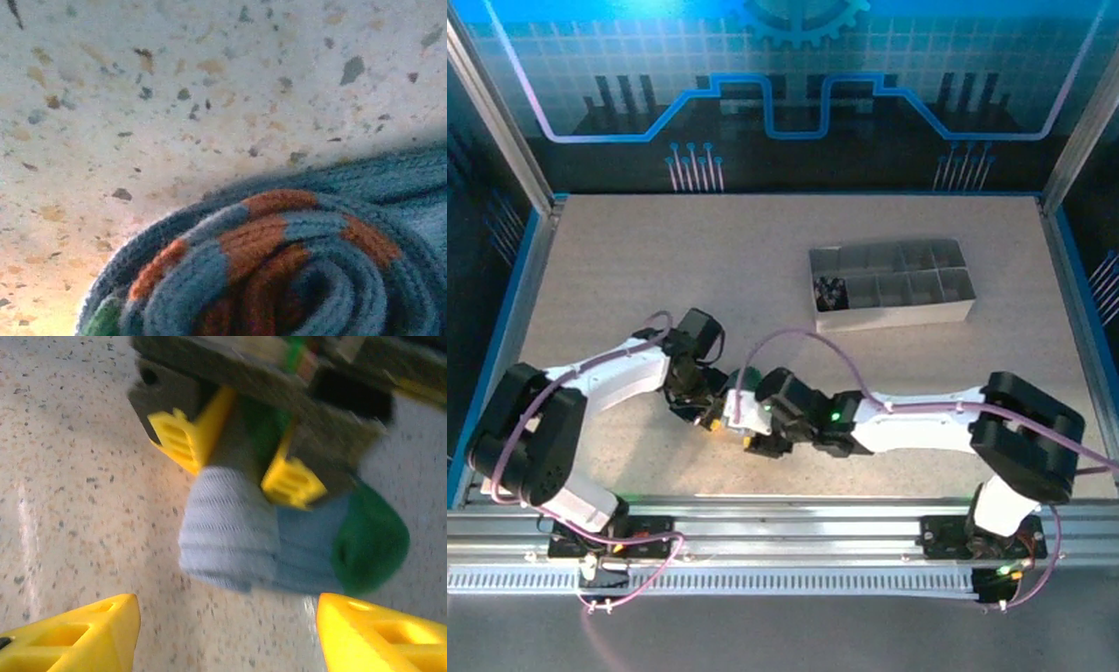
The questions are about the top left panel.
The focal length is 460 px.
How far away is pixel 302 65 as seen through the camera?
65mm

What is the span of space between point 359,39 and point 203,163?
0.029 m

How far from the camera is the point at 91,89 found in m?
0.062

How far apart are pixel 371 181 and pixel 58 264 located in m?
0.056

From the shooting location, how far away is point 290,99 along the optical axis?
2.68 inches

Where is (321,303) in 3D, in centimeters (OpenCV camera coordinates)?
(1.5, 2.1, 6.9)

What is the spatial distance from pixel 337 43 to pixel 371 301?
1.49 inches

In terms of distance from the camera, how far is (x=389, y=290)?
69 millimetres

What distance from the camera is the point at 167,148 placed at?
7.0 cm

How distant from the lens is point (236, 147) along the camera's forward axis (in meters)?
0.071

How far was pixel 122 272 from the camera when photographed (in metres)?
0.076

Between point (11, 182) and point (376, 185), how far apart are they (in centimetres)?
5.8

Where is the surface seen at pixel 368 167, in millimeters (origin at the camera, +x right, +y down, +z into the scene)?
(24, 0, 76)

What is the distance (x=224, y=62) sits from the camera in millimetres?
63

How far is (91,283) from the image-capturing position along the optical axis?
3.30 inches

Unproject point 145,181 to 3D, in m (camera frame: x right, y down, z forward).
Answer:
(-0.012, 0.002, 0.072)

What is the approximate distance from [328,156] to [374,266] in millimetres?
19
